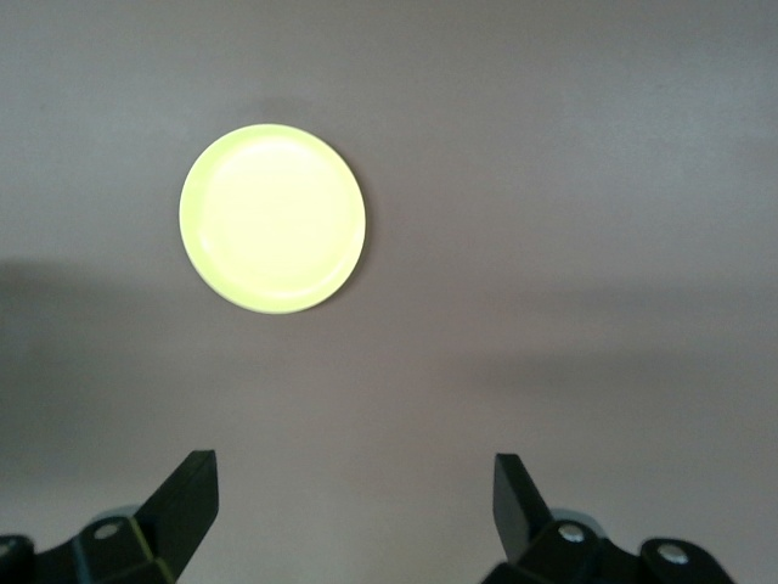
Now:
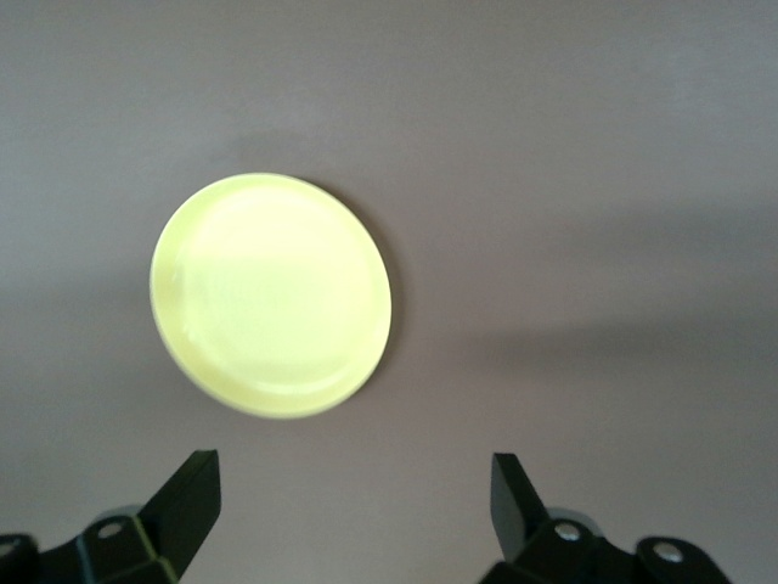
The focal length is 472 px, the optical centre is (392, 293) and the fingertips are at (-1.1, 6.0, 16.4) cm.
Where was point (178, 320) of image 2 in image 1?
[196, 234]
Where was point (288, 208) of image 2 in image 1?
[301, 156]
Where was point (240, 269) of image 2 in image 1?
[253, 198]
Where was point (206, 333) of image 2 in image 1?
[217, 247]
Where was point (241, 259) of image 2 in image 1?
[255, 190]
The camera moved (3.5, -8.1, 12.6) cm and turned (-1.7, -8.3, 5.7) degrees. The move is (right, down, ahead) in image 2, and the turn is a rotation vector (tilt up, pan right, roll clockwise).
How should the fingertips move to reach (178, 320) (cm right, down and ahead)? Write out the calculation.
Same point in image 1: (196, 234)
Lens distortion: small
Without the rotation = (196, 234) rotated by (1.7, 8.3, -5.7) degrees = (266, 239)
Parallax in x = 266 - 178 = 88 px
Pixels from centre = 266 - 392 = -126 px
Depth = (focal length * move right - pixels from centre * move ahead) / parallax = (472 * 3.5 - (-126) * 12.6) / 88 = (1652 - (-1587.6)) / 88 = 3239.6 / 88 = 36.8 cm
Right of the camera = (x - centre x) * depth / focal length = (178 - 392) * 36.8 / 472 = -16.7 cm
Down from the camera = (y - centre y) * depth / focal length = (320 - 293) * 36.8 / 472 = 2.1 cm
Offset = (right, down, depth) - fingertips = (-16.7, 2.1, 36.8) - (-1.1, 6.0, 16.4) = (-15.6, -3.9, 20.4) cm
Between the fingers? no
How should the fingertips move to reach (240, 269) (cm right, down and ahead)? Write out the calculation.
Same point in image 1: (253, 198)
Lens distortion: small
Without the rotation = (253, 198) rotated by (1.7, 8.3, -5.7) degrees = (315, 197)
Parallax in x = 315 - 240 = 75 px
Pixels from centre = 315 - 392 = -77 px
Depth = (focal length * move right - pixels from centre * move ahead) / parallax = (472 * 3.5 - (-77) * 12.6) / 75 = (1652 - (-970.2)) / 75 = 2622.2 / 75 = 35.0 cm
Right of the camera = (x - centre x) * depth / focal length = (240 - 392) * 35.0 / 472 = -11.3 cm
Down from the camera = (y - centre y) * depth / focal length = (269 - 293) * 35.0 / 472 = -1.8 cm
Offset = (right, down, depth) - fingertips = (-11.3, -1.8, 35.0) - (-1.1, 6.0, 16.4) = (-10.2, -7.8, 18.6) cm
Between the fingers? no
